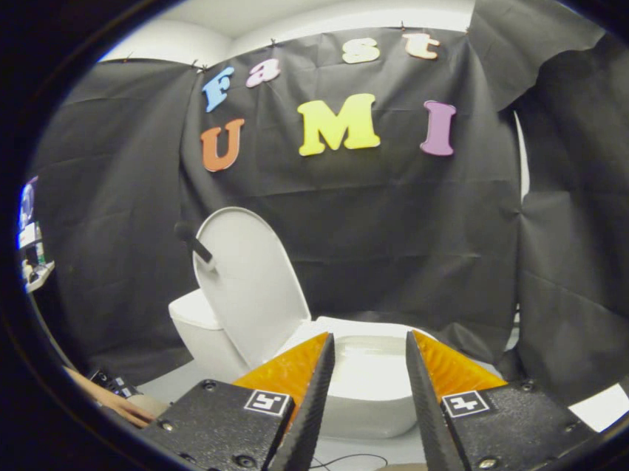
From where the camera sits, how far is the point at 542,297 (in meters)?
0.556

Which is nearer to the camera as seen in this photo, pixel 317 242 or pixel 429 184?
pixel 429 184

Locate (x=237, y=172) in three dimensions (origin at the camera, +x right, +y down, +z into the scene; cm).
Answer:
(-46.6, -41.1, 129.5)

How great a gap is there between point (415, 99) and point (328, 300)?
1.323 m

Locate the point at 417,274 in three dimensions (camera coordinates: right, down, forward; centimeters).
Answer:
(51.5, 22.9, 111.6)

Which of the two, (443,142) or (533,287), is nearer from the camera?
(533,287)

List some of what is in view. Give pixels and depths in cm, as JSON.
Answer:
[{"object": "tank", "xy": [195, 319], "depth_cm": 46.5}]

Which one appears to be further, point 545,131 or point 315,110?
point 315,110

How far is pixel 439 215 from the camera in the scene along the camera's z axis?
1011mm

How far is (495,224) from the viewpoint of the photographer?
828 mm

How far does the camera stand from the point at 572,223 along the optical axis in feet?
1.354

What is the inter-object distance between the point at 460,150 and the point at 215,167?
1.361 m

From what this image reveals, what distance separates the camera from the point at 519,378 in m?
0.541

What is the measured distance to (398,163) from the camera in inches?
39.91

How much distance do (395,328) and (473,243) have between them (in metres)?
0.657

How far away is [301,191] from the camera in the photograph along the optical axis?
119.9 cm

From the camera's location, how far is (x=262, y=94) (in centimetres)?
113.6

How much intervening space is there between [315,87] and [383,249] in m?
1.064
